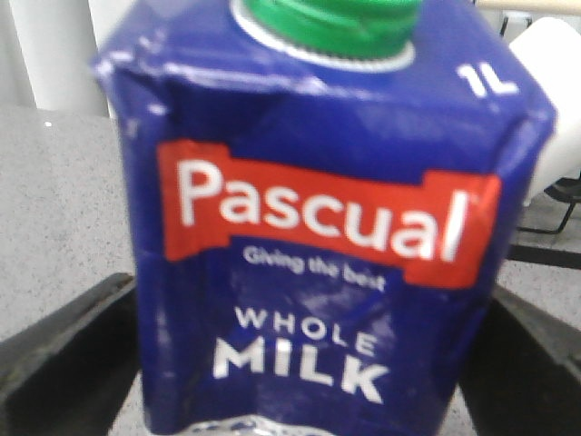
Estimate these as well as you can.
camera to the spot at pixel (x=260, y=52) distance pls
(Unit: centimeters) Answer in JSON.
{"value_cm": 6.8}
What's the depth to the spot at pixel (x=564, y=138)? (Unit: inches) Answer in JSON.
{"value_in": 10.6}
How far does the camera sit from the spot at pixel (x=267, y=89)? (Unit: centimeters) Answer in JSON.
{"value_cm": 6.4}
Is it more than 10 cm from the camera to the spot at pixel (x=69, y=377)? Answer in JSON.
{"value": false}
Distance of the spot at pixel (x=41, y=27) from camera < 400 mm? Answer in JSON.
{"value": false}
